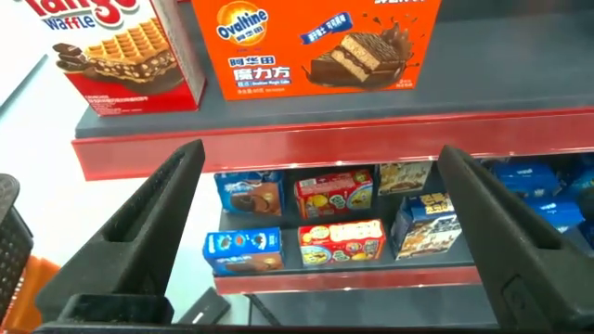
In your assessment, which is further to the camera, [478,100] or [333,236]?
[333,236]

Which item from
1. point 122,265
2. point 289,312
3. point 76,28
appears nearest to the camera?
point 122,265

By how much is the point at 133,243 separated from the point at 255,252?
1.453 ft

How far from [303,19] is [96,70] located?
0.526ft

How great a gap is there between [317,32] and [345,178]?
0.369m

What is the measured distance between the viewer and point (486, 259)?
92 mm

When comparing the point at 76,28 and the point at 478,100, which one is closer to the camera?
the point at 76,28

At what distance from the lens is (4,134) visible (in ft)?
5.264

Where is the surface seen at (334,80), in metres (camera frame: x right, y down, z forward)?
(0.030, -0.075, 0.254)

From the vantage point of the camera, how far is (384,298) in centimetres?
87.0

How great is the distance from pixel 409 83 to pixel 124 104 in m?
0.245

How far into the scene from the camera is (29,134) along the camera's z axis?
1601 mm

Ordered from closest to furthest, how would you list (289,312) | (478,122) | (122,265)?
(122,265) → (478,122) → (289,312)

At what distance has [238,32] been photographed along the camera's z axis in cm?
22.0

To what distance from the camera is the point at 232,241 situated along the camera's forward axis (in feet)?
1.695

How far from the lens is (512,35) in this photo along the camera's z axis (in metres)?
0.311

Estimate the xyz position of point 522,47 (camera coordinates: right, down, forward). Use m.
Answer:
(0.219, -0.120, 0.298)

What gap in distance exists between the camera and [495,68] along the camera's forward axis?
11.05 inches

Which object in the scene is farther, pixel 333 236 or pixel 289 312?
pixel 289 312

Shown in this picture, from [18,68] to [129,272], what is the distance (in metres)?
2.255

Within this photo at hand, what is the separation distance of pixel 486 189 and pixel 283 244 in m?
0.506

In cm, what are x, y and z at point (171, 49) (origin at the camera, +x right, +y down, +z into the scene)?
(-9.3, -8.8, 22.2)

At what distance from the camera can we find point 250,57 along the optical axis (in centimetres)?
23.7
